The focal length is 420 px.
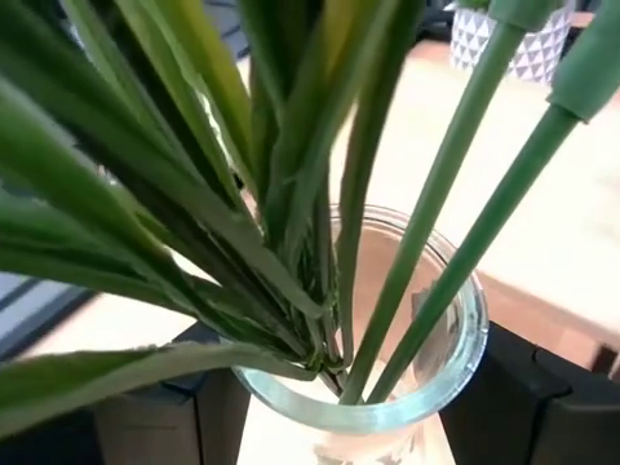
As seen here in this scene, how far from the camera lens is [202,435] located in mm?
62

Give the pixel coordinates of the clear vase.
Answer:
[366, 389]

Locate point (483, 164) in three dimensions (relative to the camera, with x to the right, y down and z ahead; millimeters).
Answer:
(123, -48, 303)

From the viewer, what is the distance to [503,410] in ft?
0.219

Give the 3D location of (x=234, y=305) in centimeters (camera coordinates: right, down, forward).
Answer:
(-1.4, 1.3, 7.4)

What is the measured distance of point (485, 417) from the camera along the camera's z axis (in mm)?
72

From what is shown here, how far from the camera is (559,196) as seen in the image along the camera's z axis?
25.4 centimetres

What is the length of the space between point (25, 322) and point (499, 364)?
1.502 feet

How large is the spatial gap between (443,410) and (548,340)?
16.5cm

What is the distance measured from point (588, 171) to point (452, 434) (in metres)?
0.243

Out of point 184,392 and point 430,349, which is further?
point 430,349

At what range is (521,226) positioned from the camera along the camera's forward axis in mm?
242

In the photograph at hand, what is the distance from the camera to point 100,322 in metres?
0.398

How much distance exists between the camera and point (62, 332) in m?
0.392

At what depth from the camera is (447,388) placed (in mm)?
78

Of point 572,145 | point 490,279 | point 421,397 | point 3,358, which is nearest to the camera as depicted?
point 421,397
